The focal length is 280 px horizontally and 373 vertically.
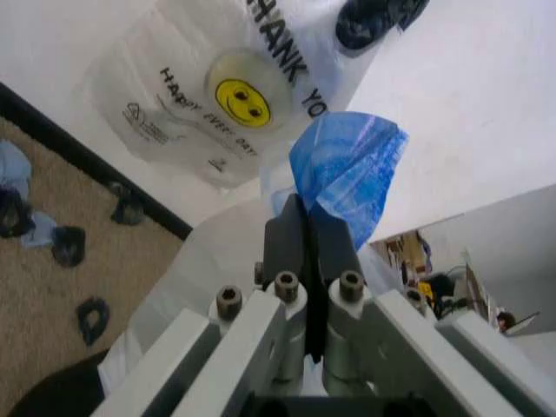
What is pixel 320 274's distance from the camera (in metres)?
0.096

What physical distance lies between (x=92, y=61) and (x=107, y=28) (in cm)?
4.6

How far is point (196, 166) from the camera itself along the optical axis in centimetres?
53.7

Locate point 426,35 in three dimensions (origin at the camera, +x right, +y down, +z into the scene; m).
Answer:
(0.207, -0.179, 0.386)

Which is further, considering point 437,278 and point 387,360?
point 437,278

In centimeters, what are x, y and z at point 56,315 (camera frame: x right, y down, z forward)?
(-37.0, 13.5, 46.7)

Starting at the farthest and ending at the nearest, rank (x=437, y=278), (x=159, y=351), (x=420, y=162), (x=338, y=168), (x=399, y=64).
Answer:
(x=437, y=278) → (x=420, y=162) → (x=399, y=64) → (x=338, y=168) → (x=159, y=351)

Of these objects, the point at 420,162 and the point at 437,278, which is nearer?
the point at 420,162

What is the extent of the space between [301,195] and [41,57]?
0.463 m

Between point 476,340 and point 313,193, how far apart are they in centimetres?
7.7

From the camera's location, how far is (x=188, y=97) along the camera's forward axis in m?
0.375

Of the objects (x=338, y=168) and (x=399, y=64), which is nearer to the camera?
(x=338, y=168)

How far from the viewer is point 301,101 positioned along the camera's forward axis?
1.396 feet

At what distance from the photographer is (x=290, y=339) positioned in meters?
0.087

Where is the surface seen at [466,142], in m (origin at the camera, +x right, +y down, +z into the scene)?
(0.357, -0.092, 0.526)

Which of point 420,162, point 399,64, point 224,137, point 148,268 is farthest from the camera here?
point 148,268

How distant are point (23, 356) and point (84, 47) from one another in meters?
0.357

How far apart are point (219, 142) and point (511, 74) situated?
468 mm

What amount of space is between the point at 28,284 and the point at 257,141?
16.04 inches

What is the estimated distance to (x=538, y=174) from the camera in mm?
594

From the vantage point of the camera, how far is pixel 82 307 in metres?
0.502

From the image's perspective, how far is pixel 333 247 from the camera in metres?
0.106

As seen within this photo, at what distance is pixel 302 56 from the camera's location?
0.367 meters
